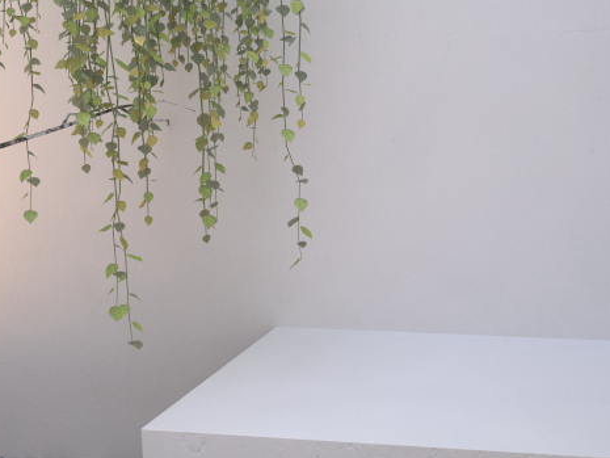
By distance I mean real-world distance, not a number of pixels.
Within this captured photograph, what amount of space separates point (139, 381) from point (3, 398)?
414 mm

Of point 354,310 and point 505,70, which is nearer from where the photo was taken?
point 505,70

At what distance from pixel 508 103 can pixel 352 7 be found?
0.44 meters

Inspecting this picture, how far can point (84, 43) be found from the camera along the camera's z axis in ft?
6.40

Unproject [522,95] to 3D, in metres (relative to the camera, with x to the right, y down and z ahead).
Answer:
(0.51, -0.31, 2.54)

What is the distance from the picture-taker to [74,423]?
316 cm

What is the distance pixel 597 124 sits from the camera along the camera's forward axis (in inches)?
98.1

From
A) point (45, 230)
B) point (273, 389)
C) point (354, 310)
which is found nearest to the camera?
point (273, 389)

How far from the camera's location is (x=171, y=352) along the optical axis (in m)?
3.01

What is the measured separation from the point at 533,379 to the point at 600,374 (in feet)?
0.49

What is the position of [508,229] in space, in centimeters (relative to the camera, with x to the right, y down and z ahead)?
(49, 0, 262)

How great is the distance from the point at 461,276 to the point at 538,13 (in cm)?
66

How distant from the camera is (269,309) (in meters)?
2.88

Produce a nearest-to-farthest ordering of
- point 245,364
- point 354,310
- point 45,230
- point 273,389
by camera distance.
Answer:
1. point 273,389
2. point 245,364
3. point 354,310
4. point 45,230

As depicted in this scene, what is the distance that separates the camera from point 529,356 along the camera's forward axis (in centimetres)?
251

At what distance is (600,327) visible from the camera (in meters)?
2.59

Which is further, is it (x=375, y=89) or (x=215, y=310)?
(x=215, y=310)

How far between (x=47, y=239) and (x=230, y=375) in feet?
2.61

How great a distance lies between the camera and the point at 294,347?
8.89 feet

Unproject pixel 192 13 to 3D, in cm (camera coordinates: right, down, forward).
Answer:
(-23, -44, 232)

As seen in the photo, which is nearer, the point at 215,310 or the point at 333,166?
the point at 333,166

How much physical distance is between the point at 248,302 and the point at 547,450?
3.62 feet

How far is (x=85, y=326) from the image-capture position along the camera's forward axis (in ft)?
10.1
